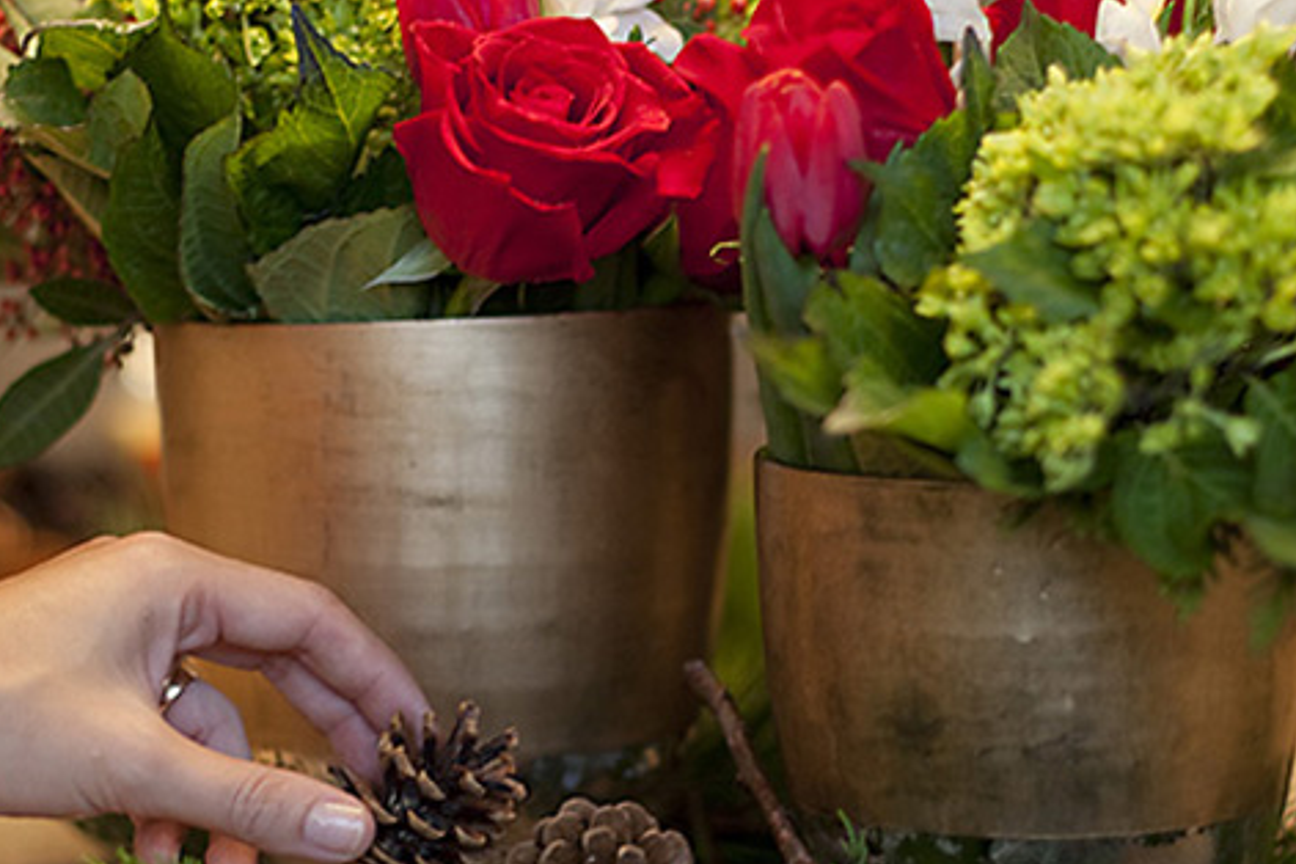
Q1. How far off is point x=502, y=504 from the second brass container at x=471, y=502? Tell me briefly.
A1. It comes to 0.008 metres.

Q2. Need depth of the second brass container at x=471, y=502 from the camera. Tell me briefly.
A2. 0.917 metres from the camera.

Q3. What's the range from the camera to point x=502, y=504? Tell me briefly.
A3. It's 0.918 metres away.

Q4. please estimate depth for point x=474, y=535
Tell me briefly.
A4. 0.919 metres from the camera.

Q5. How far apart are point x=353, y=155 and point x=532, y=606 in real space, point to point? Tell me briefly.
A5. roughly 0.128 metres

